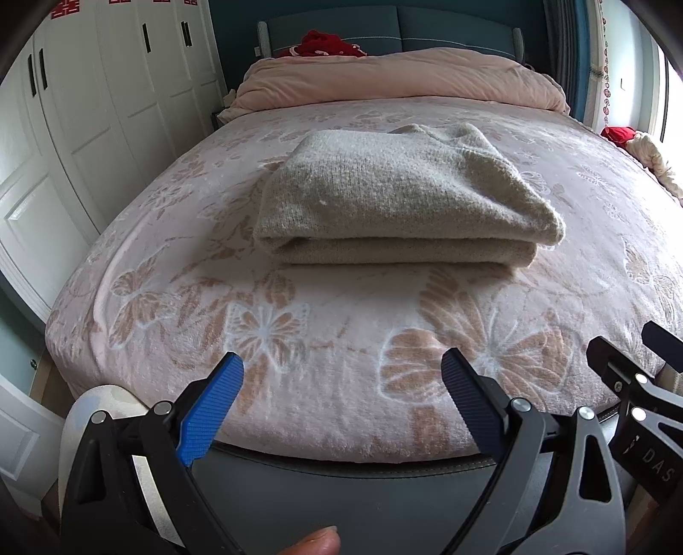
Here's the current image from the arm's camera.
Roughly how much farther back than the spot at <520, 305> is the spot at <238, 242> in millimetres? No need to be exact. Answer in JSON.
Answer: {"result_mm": 82}
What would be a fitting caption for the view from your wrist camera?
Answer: A gripper faces a bed with a folded cream-coloured knit item resting on a patterned cover.
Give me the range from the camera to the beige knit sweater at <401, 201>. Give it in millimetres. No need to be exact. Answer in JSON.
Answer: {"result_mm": 166}
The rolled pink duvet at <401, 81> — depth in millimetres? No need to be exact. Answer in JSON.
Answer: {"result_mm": 773}
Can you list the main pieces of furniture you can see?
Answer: A bed with a headboard, and white wardrobes
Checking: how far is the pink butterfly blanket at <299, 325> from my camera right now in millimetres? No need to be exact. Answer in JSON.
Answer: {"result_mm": 169}
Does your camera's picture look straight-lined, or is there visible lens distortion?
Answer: There is visible wide-angle distortion, with straight edges curving towards the sides.
